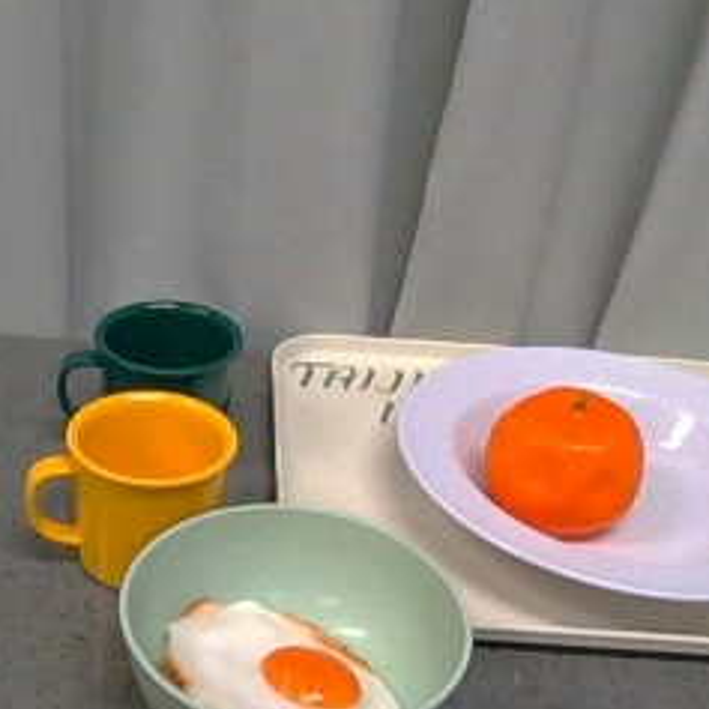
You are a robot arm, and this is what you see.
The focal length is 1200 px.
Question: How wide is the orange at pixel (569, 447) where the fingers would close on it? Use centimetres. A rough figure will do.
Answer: 7 cm

